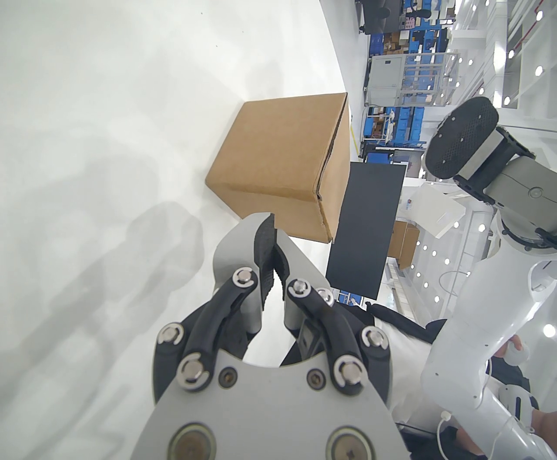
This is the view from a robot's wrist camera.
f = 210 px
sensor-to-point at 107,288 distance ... 4.0 in
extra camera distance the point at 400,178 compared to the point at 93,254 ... 37.8 in
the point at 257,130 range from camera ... 5.8 in
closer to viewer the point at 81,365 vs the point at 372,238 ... The point at 81,365
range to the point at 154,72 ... 4.0 in
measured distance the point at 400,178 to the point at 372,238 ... 13.2 in
